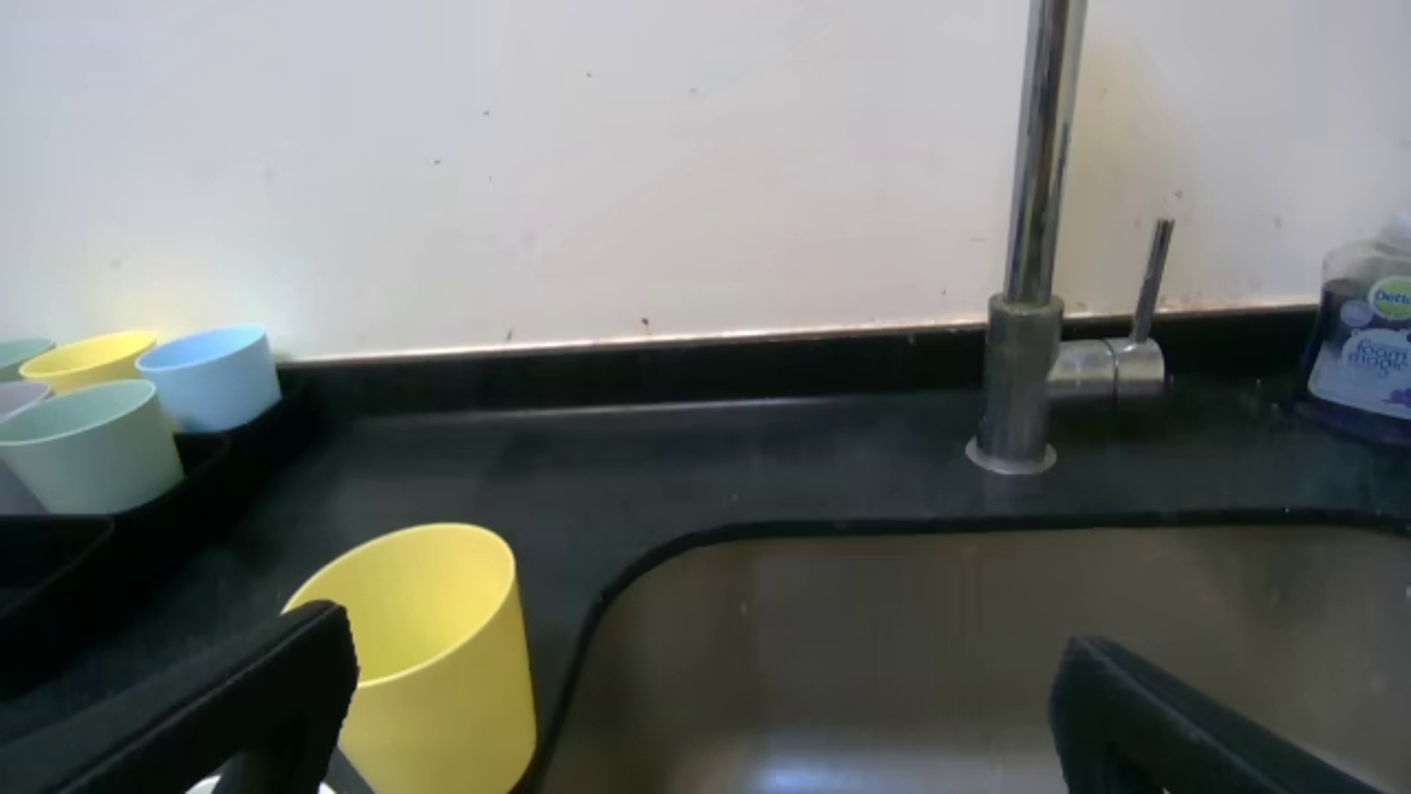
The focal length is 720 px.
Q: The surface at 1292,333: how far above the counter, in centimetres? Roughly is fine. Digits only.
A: 2
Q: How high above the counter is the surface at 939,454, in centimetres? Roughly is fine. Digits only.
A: 0
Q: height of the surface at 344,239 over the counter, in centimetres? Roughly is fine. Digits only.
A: 13
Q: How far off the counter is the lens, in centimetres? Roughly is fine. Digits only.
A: 24
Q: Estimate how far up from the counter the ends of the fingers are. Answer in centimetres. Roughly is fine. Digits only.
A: 16
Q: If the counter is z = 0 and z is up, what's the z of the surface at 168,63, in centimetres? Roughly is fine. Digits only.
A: 25
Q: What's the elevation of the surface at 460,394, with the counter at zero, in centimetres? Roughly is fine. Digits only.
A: 2
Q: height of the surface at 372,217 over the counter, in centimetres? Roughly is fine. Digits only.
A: 14
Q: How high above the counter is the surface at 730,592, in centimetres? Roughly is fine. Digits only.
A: 0
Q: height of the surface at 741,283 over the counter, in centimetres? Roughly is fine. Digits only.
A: 8
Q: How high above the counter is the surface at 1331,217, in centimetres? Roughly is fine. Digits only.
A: 9
